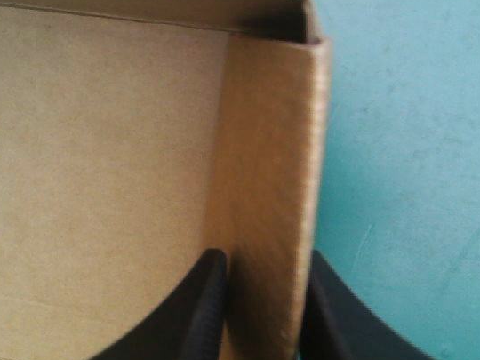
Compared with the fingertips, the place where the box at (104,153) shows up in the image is higher.
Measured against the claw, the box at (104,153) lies left.
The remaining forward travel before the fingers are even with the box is 0.08 m.
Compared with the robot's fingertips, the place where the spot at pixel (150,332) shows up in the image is lower.
